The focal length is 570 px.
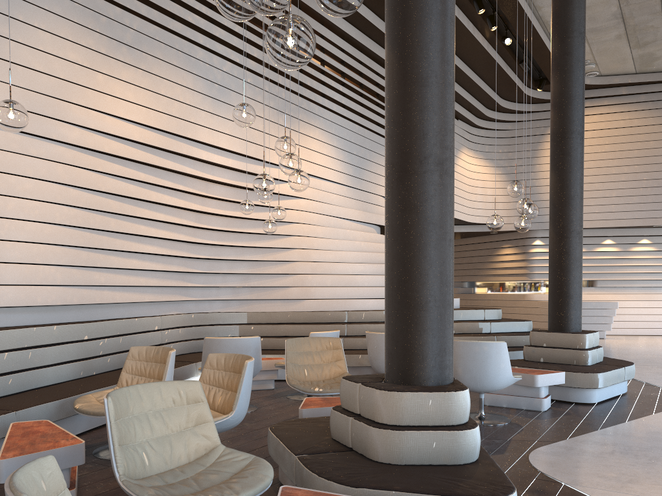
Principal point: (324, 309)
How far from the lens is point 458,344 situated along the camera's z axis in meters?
5.13

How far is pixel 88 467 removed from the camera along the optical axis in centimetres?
393

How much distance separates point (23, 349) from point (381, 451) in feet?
11.1

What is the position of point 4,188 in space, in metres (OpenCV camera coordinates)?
(-2.57, -0.97, 4.57)

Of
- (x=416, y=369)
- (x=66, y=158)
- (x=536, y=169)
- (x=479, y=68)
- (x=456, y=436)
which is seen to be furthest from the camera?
(x=536, y=169)

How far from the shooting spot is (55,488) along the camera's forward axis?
61.7 inches

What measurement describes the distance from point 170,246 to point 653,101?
12258 millimetres

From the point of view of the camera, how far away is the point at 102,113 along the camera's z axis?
17.5 feet

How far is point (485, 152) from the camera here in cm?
1434

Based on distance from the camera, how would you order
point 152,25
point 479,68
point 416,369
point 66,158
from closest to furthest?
1. point 416,369
2. point 66,158
3. point 152,25
4. point 479,68

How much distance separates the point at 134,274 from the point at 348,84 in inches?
198

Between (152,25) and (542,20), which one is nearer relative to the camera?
(152,25)

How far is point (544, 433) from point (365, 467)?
105 inches

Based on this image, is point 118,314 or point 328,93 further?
point 328,93

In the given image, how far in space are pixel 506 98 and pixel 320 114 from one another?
711 cm

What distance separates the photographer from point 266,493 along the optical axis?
3.41 m

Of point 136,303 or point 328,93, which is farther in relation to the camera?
point 328,93

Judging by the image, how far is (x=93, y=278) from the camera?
18.1 feet

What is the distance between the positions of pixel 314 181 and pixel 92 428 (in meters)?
4.82

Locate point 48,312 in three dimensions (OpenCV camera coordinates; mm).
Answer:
(-2510, 30, 5191)

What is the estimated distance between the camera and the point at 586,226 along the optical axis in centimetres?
1383

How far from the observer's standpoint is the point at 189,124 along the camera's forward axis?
6.23 m

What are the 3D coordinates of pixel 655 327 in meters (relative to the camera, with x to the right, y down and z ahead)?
(8.59, 0.47, 14.81)
